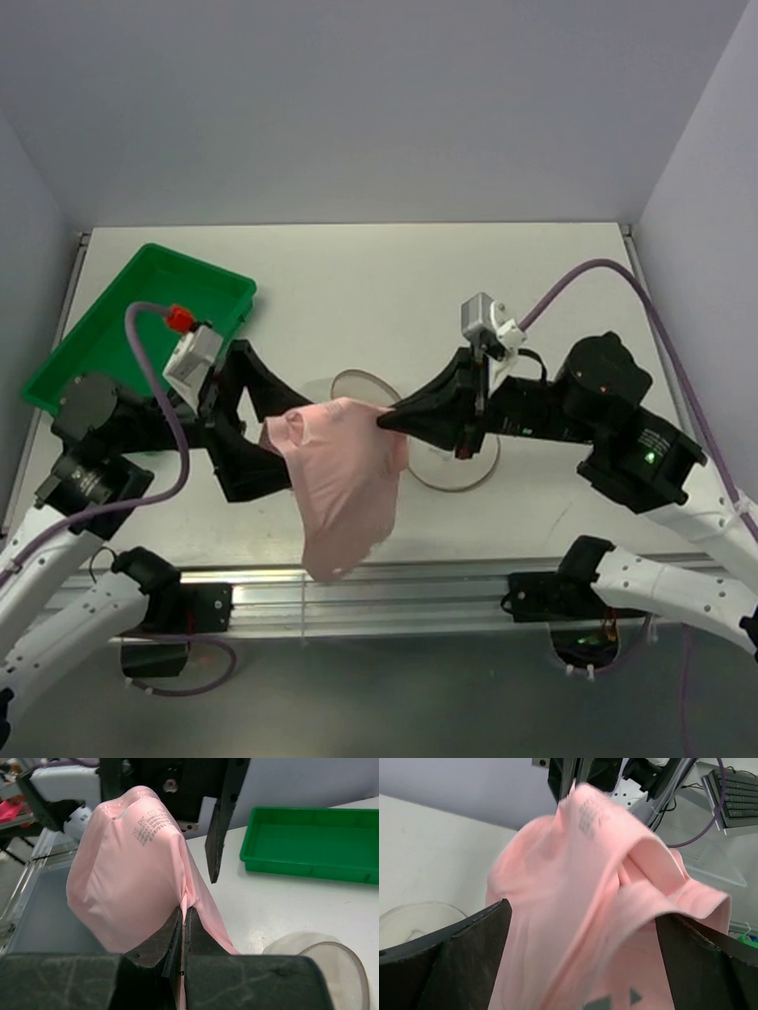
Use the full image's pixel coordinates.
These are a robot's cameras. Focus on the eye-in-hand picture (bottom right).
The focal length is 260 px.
- distance from fingertips to the bra at 594,894: 3.9 centimeters
